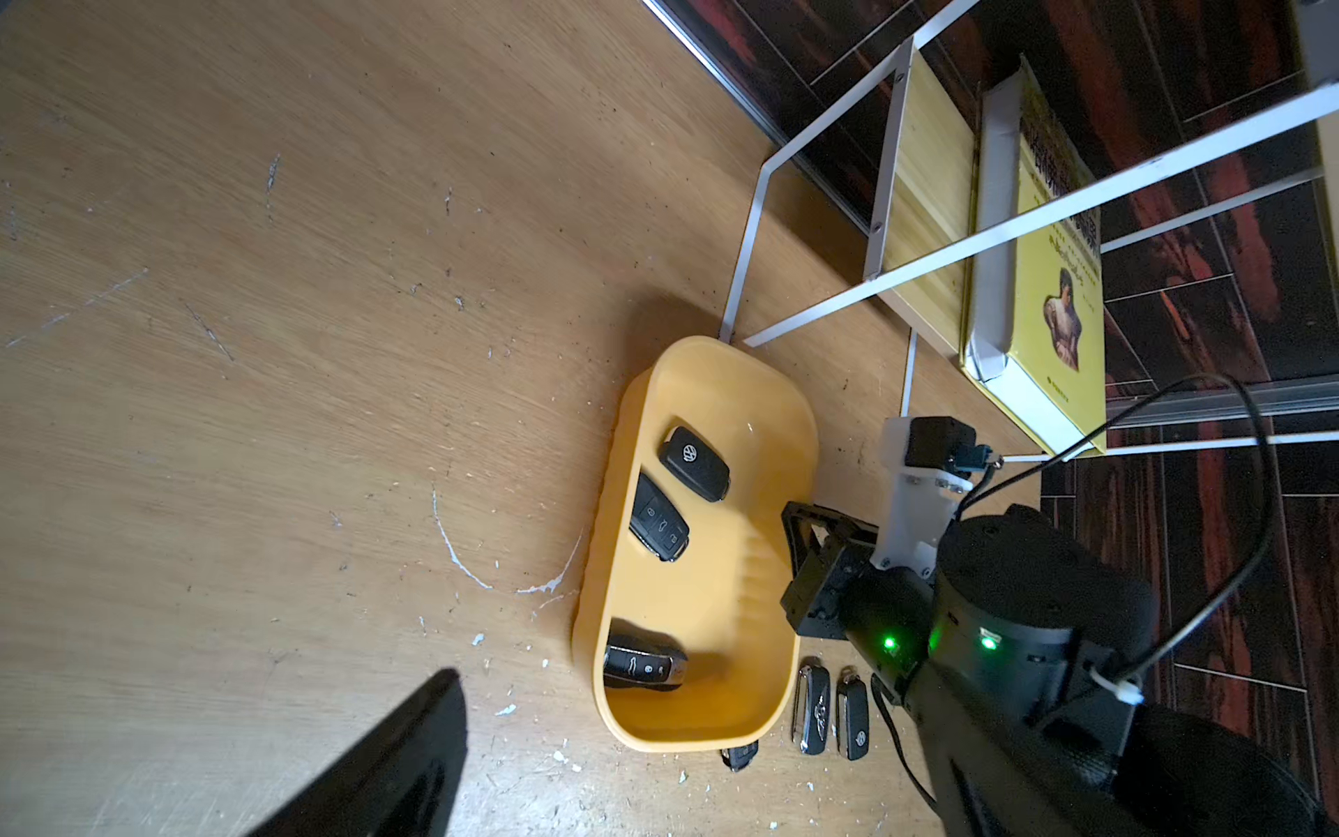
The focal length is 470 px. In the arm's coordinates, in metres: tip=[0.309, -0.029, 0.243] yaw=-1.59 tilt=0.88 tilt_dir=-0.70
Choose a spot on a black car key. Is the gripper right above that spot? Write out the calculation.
Black car key: at (690, 460)
Going straight down, the gripper lands at: (447, 572)
Offset right in the picture ≈ 0.168 m
Offset up in the picture ≈ 0.071 m
Picture right, in the arm's axes = (cos(yaw), sin(yaw)) = (cos(-1.59), sin(-1.59)) = (-0.019, -1.000)
Picture up, in the arm's axes = (-sin(yaw), cos(yaw)) = (1.000, -0.019)
Move = offset right × picture right + offset up × picture up = 0.168 × (-0.019, -1.000) + 0.071 × (1.000, -0.019) = (0.068, -0.169) m
New position = tip + move = (0.309, -0.029) + (0.068, -0.169) = (0.377, -0.198) m
Length of the move = √(0.068² + (-0.169)²) = 0.182 m
Lined up (within 0.02 m)? 0.182 ≥ 0.02, so no
